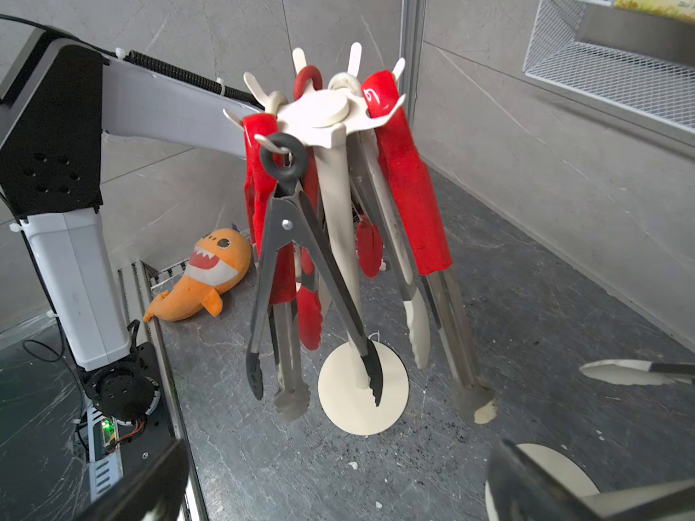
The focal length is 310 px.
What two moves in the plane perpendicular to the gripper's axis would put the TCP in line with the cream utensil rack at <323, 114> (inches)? 0.5 inches left; 3.4 inches up
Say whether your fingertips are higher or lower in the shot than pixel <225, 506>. higher
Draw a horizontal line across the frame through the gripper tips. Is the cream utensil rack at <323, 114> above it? yes
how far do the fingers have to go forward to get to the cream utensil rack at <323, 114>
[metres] ~0.121 metres
